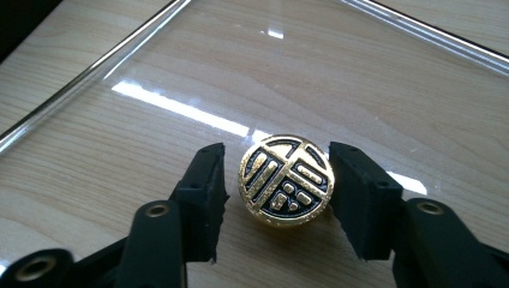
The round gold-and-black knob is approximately 3.0 centimeters in width.
